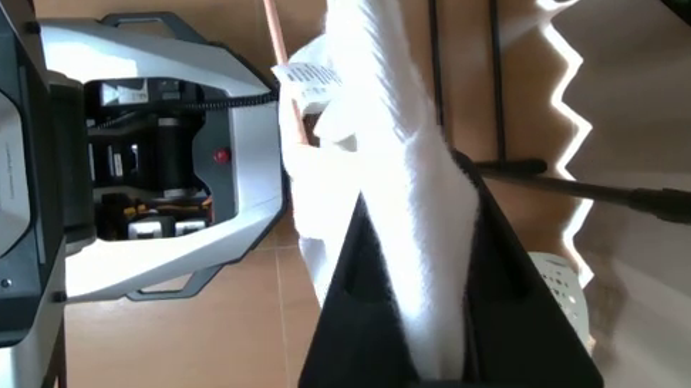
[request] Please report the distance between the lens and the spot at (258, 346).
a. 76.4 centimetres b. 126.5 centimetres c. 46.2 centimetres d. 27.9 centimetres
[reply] b.
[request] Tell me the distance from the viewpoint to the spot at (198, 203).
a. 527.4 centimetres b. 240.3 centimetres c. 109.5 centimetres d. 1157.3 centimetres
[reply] c.
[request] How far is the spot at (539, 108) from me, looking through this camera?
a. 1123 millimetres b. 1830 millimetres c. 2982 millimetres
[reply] a.
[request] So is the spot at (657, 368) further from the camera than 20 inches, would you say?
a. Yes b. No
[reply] a.
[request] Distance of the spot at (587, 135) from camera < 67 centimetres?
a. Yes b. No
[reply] b.
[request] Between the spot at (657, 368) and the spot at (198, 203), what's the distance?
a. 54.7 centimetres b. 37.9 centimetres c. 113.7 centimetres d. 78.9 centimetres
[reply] c.
